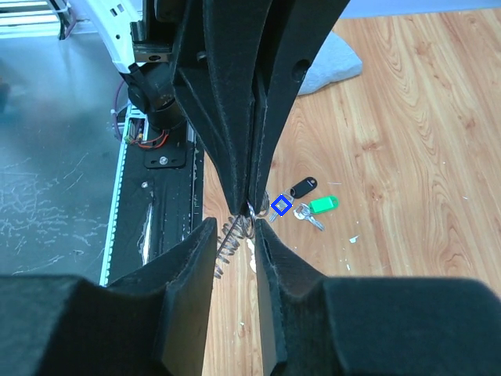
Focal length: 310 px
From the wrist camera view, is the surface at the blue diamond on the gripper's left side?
No.
